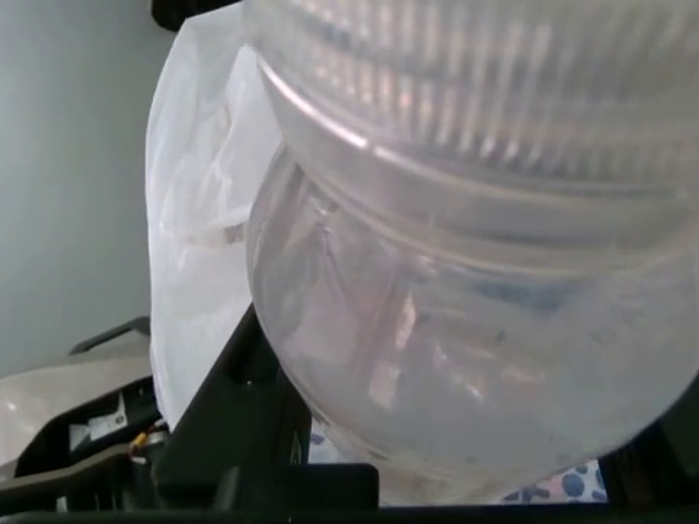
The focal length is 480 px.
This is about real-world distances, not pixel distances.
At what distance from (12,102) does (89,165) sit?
420 millimetres

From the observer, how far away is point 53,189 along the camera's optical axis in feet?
3.808

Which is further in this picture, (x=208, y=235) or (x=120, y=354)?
(x=120, y=354)

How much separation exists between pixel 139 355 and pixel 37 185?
67.7 cm

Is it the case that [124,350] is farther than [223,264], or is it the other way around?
[124,350]

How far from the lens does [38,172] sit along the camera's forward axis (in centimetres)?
120.5

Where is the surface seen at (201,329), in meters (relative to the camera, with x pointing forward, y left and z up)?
(0.167, 0.050, -0.023)

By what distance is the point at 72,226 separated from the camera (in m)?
1.087

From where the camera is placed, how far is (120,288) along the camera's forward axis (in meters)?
0.974

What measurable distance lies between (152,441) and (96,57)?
3.882 ft

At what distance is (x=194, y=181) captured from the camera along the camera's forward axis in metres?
0.200

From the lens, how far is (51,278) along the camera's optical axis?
102.3 centimetres

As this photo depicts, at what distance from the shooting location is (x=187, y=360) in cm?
16.3

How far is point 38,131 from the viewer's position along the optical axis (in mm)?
1291

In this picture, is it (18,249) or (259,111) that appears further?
(18,249)

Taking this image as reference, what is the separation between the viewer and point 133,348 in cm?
77.1

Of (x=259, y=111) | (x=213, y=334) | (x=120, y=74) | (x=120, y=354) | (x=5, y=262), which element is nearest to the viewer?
(x=213, y=334)

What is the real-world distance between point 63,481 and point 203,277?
62.7cm

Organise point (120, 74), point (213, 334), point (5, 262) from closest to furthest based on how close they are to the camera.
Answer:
point (213, 334)
point (5, 262)
point (120, 74)

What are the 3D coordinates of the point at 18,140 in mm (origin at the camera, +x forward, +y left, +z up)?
(1285, 838, 310)

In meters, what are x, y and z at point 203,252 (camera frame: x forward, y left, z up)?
(0.181, 0.053, 0.003)

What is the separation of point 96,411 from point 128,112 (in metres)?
0.817

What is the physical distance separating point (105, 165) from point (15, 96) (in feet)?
1.559
